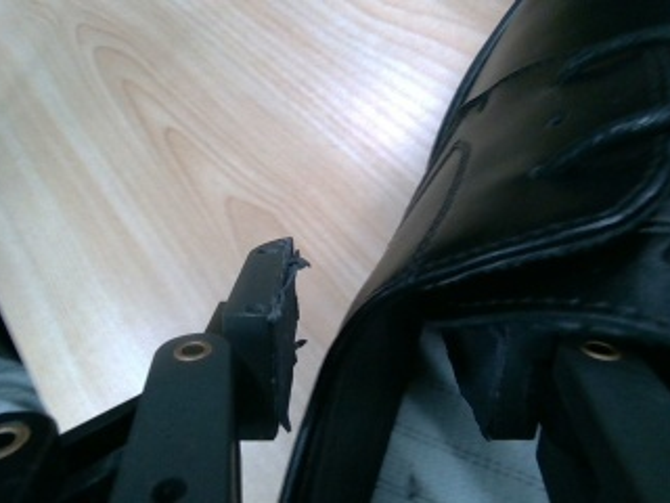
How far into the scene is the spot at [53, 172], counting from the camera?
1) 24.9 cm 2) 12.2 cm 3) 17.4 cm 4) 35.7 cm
1
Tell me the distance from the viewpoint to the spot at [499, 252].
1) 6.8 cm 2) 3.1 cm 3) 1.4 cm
1
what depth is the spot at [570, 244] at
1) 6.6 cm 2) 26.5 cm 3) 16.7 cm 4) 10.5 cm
1
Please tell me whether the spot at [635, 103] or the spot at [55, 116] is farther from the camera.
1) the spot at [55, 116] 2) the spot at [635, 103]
1
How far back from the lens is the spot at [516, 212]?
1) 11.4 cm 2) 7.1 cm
2
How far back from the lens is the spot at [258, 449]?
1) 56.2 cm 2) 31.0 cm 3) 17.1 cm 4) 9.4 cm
3
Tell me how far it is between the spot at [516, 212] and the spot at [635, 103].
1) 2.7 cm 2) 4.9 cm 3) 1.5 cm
1
